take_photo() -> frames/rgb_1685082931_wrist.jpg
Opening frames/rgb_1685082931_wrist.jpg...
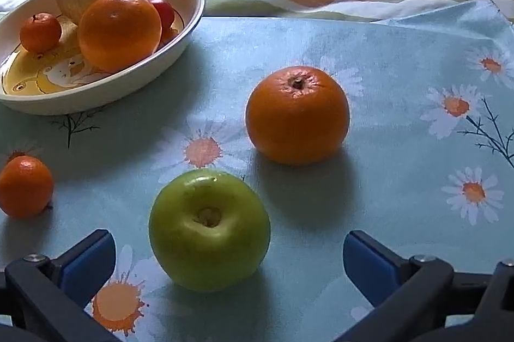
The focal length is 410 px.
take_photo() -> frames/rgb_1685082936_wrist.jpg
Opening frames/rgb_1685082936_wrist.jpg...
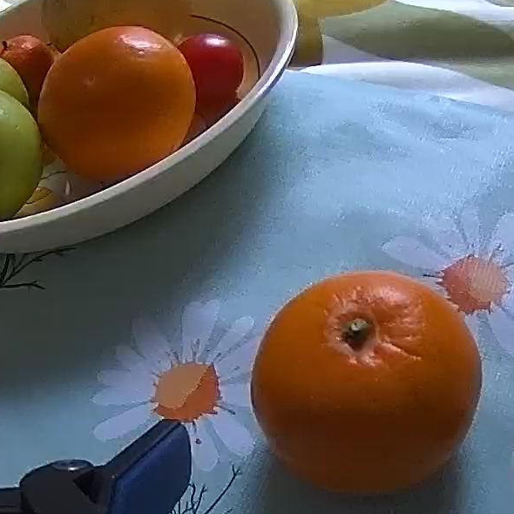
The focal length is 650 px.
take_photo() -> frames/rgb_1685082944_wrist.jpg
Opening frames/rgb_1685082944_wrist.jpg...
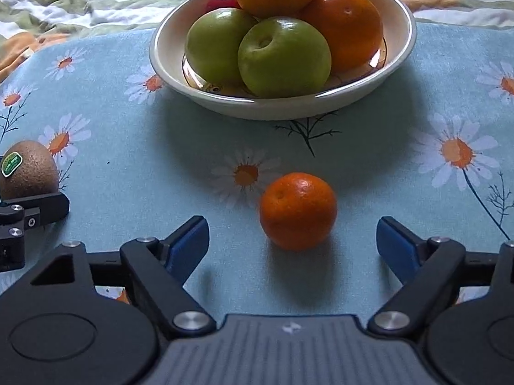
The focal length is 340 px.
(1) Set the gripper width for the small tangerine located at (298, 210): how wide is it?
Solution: 34 mm
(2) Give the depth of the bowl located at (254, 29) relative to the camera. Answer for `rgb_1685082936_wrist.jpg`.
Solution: 276 mm
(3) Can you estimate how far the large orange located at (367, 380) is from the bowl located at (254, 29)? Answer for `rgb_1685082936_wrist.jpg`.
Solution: 197 mm
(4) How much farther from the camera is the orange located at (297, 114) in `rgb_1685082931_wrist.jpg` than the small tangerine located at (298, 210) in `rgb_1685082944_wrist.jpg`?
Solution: 63 mm
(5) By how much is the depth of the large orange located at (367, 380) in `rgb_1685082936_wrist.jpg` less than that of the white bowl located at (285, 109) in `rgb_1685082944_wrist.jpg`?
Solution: 43 mm
